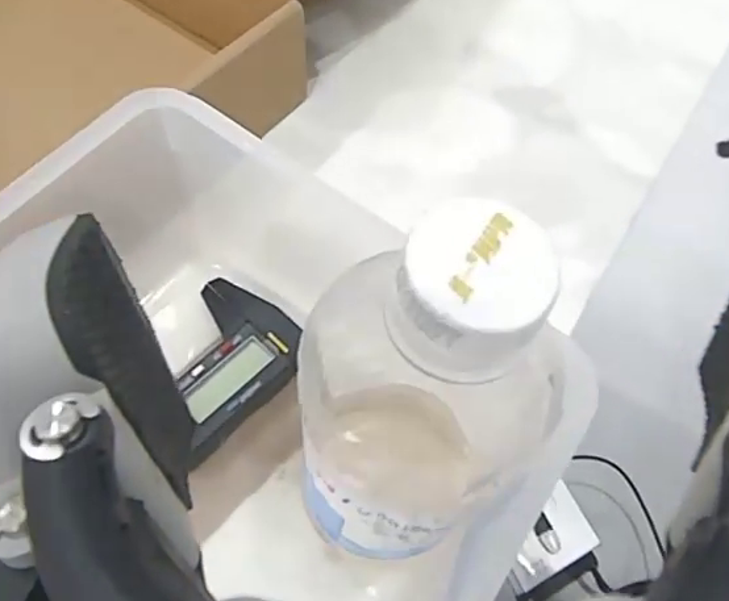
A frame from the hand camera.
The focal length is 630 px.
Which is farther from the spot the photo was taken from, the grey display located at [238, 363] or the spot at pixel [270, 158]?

The grey display located at [238, 363], I'd say.

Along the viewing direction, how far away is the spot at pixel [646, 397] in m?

Looks like 1.056 m.

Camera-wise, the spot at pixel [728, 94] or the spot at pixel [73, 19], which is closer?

The spot at pixel [73, 19].

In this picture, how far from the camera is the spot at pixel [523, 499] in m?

Roughly 0.183 m.

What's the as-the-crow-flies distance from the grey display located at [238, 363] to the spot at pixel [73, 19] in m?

approx 0.259 m

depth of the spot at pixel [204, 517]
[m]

0.268 m, roughly.

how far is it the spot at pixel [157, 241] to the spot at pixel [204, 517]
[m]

About 0.124 m, straight-line.

